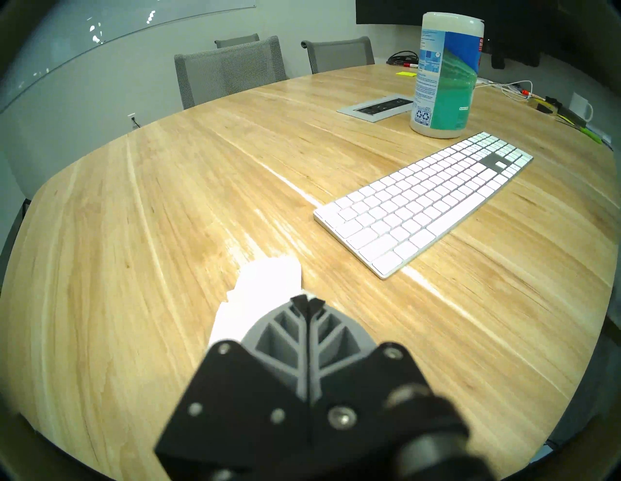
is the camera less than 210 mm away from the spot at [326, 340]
Yes

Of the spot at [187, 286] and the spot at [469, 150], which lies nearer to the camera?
The spot at [187, 286]

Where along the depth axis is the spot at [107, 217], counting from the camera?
~324 mm

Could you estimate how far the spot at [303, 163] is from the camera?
~377 mm

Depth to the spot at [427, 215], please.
~261 mm

